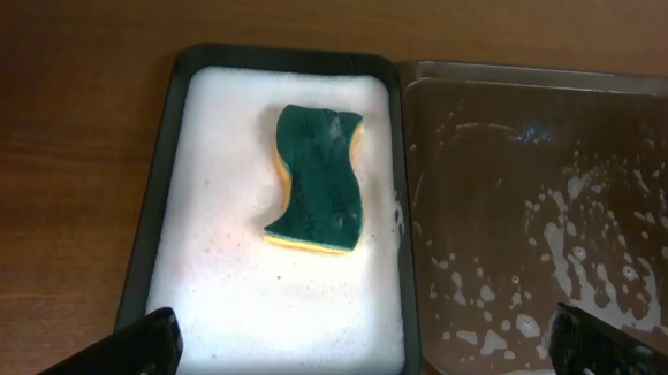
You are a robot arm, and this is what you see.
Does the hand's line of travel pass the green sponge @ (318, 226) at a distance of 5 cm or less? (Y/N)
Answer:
N
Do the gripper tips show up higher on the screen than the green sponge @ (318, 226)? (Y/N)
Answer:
N.
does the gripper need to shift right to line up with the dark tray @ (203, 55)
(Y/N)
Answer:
N
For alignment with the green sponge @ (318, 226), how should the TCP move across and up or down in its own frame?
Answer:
You'd move 3.4 cm to the left and 6.4 cm down.
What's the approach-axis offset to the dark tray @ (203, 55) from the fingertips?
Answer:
About 27.0 cm.
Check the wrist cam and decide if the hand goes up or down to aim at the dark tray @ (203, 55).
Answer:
It's up.
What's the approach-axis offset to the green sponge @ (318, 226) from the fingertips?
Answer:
About 15.7 cm.
